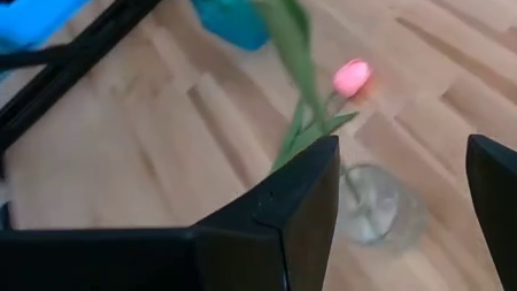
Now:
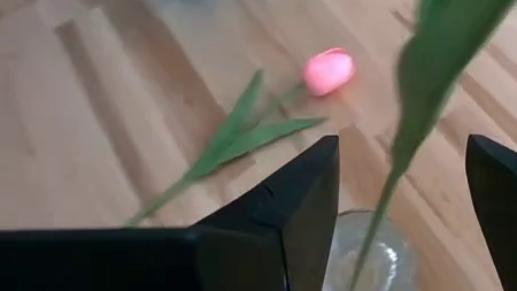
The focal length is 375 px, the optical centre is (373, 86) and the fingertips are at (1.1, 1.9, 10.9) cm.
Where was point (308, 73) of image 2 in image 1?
[336, 83]
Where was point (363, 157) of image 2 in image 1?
[388, 133]
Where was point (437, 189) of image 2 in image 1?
[447, 148]
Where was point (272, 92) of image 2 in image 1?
[317, 102]
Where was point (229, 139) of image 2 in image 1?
[293, 141]
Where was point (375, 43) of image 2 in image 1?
[385, 46]
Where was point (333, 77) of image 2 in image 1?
[355, 81]
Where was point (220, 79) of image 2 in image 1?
[284, 102]
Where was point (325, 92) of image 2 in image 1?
[353, 93]
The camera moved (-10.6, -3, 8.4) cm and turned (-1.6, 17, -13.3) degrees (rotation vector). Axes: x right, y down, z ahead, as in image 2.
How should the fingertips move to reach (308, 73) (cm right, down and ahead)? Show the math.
Match in image 1: (336, 83)
Lens distortion: small
With the camera's turn undone = (336, 83) rotated by (1.6, -17, 13.3) degrees = (221, 49)
Shift in x = 221 - 308 = -87 px
Pixels from centre = 221 - 373 = -152 px
Depth = (focal length * move right - pixels from centre * move ahead) / shift = (375 * (-10.6) - (-152) * 8.4) / (-87) = (-3975 - (-1276.8)) / (-87) = -2698.2 / (-87) = 31.0 cm
Right of the camera = (x - centre x) * depth / focal length = (308 - 373) * 31.0 / 375 = -5.4 cm
Down from the camera = (y - centre y) * depth / focal length = (73 - 86) * 31.0 / 375 = -1.1 cm
Offset = (right, down, depth) - fingertips = (-5.4, -1.1, 31.0) - (1.1, 1.9, 10.9) = (-6.5, -3.0, 20.1) cm
Would closing now pinch that exact spot? no
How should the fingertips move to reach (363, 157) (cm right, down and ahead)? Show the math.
Match in image 1: (388, 133)
Lens distortion: small
With the camera's turn undone = (388, 133) rotated by (1.6, -17, 13.3) degrees = (265, 113)
Shift in x = 265 - 363 = -98 px
Pixels from centre = 265 - 373 = -108 px
Depth = (focal length * move right - pixels from centre * move ahead) / shift = (375 * (-10.6) - (-108) * 8.4) / (-98) = (-3975 - (-907.2)) / (-98) = -3067.8 / (-98) = 31.3 cm
Right of the camera = (x - centre x) * depth / focal length = (363 - 373) * 31.3 / 375 = -0.8 cm
Down from the camera = (y - centre y) * depth / focal length = (157 - 86) * 31.3 / 375 = 5.9 cm
Offset = (right, down, depth) - fingertips = (-0.8, 5.9, 31.3) - (1.1, 1.9, 10.9) = (-1.9, 4.0, 20.4) cm
Would closing now pinch that exact spot? no
